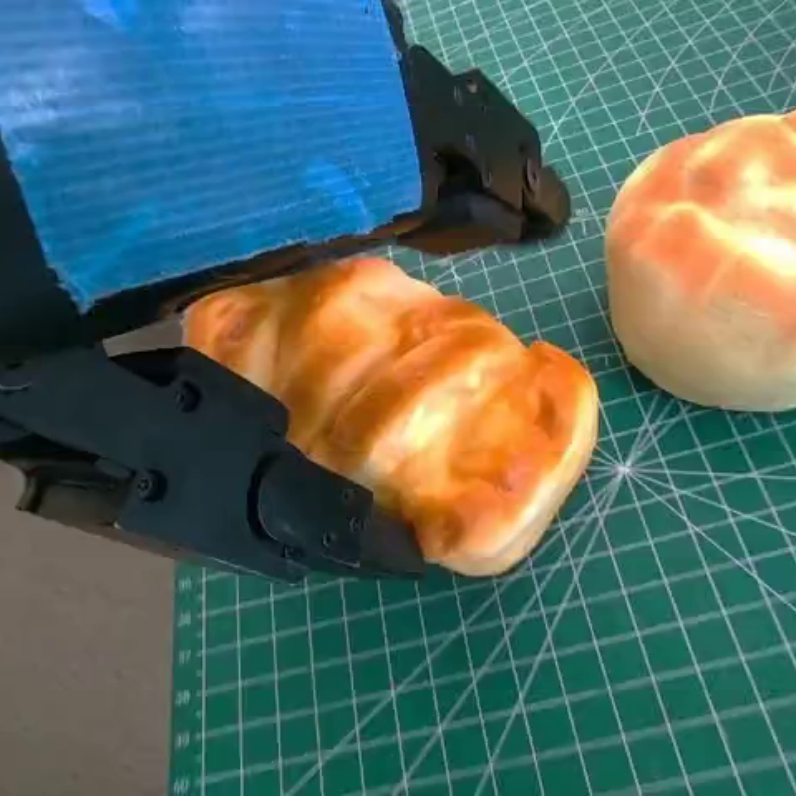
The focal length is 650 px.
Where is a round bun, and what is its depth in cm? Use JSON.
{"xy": [771, 247], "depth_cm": 13.4}
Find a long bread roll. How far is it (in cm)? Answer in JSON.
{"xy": [407, 415], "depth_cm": 13.0}
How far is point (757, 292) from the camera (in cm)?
13.5
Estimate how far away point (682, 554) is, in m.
0.150
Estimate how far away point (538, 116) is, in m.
0.234
